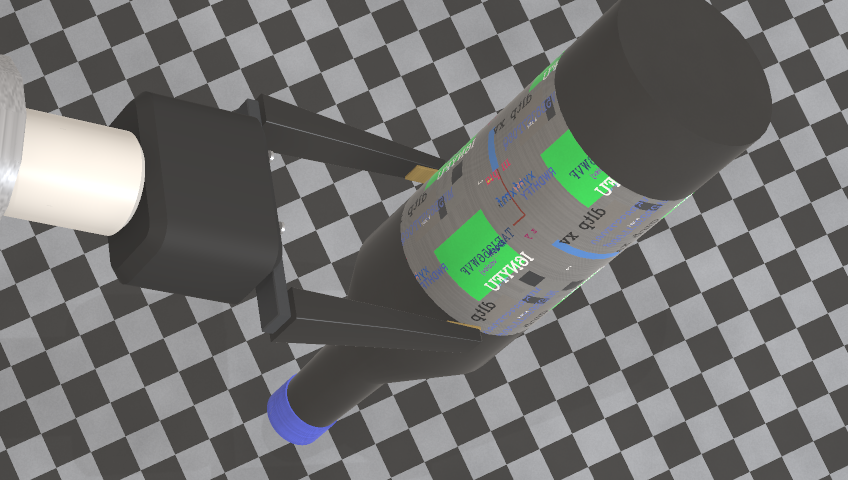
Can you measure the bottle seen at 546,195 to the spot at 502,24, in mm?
264
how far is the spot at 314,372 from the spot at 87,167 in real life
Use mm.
219
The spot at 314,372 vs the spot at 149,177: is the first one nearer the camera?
nope
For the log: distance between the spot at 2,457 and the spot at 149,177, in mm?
264
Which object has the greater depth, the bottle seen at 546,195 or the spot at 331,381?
spot at 331,381
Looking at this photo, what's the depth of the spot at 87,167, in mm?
827
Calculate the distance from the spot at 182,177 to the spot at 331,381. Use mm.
187
